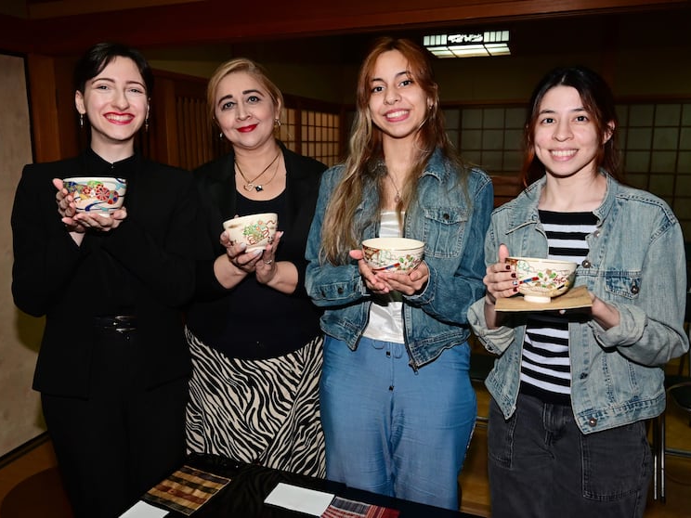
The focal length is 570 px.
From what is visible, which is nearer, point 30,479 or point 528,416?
point 528,416

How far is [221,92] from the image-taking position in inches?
72.2

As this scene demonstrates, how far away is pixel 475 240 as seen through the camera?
5.09 ft

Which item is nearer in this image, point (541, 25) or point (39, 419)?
point (39, 419)

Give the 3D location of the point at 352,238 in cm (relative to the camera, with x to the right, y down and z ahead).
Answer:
(2, -6, 160)

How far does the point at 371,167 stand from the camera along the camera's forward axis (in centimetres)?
168

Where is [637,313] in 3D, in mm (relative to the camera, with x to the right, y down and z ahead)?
(617, 115, 1199)

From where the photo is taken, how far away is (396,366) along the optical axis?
1524 millimetres

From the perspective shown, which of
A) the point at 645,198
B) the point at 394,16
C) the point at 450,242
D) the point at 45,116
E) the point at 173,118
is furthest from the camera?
the point at 173,118

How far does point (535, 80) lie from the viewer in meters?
7.11

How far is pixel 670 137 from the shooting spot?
6.80 meters

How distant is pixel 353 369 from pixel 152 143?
3.00 metres

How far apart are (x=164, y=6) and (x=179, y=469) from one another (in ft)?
7.29

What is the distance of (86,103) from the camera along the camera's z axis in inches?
60.8

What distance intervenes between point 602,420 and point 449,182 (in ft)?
2.34

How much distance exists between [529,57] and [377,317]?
6.62m

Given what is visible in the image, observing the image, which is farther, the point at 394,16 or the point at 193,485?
the point at 394,16

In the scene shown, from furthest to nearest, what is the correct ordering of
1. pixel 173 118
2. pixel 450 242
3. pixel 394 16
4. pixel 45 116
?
1. pixel 173 118
2. pixel 45 116
3. pixel 394 16
4. pixel 450 242

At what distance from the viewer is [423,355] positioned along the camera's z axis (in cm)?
149

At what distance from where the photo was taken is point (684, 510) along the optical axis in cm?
249

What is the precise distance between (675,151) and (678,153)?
0.13 ft

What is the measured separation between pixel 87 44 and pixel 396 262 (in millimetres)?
2376

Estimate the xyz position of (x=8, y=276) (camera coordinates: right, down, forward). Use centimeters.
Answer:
(-171, 9, 290)
